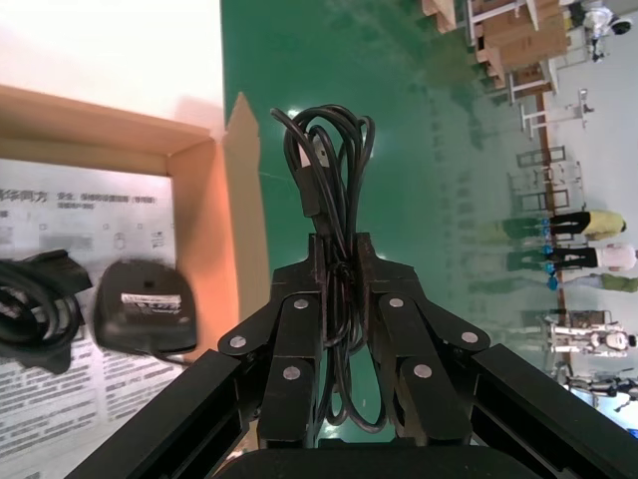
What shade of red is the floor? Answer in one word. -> Green
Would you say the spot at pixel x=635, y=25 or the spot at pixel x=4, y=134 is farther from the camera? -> the spot at pixel x=635, y=25
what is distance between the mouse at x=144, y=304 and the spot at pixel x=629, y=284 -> approx. 633.6 cm
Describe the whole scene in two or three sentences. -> A black gripper holds a bundled black cable above a shiny green floor. On the left, an open cardboard box has a dark device, another coiled cable and printed paper in it. The view is turned sideways, with a few people, some robots and more cardboard boxes in the background on the right.
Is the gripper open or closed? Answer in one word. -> Closed
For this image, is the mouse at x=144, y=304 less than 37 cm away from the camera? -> yes
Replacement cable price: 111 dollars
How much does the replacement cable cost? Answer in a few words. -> 111 dollars
